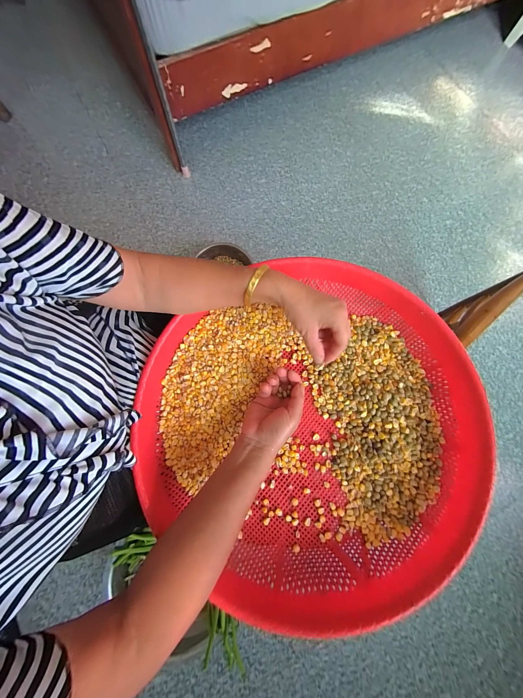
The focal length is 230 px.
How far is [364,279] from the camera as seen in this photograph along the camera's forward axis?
36.0cm

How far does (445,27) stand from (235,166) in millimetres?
1181

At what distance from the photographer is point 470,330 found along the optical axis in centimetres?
47.0

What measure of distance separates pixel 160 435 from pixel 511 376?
1103 mm

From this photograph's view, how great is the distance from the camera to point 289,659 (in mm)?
636

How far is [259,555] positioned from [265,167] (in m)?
1.192

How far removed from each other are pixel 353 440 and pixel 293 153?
1.116 m

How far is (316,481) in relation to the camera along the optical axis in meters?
0.351

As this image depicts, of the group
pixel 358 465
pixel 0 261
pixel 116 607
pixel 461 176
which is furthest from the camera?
pixel 461 176

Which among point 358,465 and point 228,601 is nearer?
point 228,601

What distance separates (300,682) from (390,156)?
176.9cm

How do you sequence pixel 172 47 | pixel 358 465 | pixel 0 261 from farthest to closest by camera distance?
pixel 172 47 > pixel 358 465 > pixel 0 261

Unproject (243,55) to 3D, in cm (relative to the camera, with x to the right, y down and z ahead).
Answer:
(-5.4, -90.6, 71.7)

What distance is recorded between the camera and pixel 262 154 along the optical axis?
0.942 meters

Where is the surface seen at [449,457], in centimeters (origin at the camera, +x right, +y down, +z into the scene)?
(27.1, 15.7, 33.5)

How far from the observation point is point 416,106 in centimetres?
99.3

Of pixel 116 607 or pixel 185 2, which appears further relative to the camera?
pixel 185 2

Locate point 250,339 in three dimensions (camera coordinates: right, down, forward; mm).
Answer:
(-18, -15, 376)

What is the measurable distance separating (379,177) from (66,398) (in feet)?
4.012

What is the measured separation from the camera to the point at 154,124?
3.137 ft

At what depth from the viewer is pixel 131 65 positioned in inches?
36.75

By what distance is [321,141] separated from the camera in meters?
0.965

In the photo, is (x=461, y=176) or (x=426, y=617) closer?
(x=426, y=617)
